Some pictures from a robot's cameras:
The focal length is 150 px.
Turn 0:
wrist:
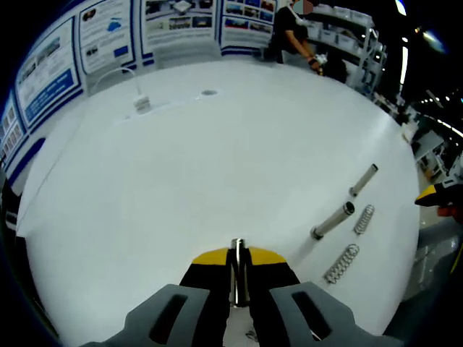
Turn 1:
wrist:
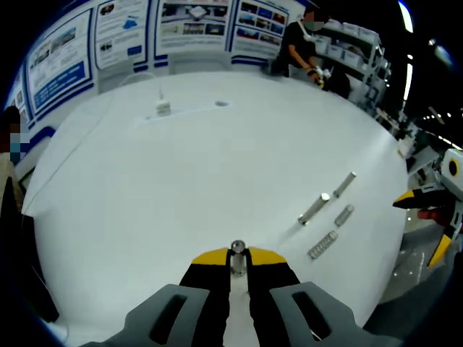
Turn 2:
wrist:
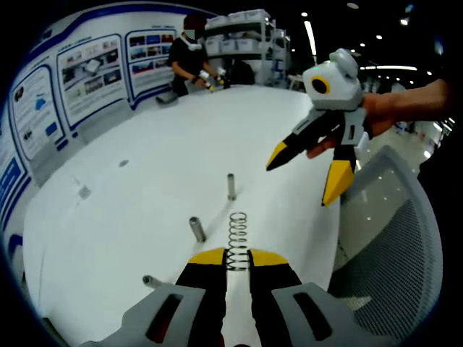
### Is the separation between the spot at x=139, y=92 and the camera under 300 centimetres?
Yes

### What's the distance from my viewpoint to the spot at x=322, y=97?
Roughly 15.8 centimetres

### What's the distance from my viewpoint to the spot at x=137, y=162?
Roughly 40.7 centimetres

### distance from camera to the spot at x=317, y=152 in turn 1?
Roughly 31.8 centimetres

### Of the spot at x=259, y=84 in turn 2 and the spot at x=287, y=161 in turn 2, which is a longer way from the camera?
The spot at x=259, y=84 in turn 2

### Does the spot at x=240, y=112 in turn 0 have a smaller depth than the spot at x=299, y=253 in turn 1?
No

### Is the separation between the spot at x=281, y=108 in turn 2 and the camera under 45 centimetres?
No

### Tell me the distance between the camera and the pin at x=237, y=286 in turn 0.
Roughly 9.6 centimetres

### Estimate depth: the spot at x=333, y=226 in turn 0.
Roughly 11.4 centimetres

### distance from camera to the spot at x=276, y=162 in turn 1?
Roughly 27.0 centimetres

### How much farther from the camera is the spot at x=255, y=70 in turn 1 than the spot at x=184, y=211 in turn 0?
187.6 centimetres

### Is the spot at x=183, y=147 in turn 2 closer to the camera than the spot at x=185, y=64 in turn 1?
Yes

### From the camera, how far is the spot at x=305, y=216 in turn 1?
Roughly 18.2 centimetres

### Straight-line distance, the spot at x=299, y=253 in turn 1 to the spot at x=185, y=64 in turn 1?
Roughly 104.1 centimetres

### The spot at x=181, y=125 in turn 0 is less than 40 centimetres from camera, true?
Yes

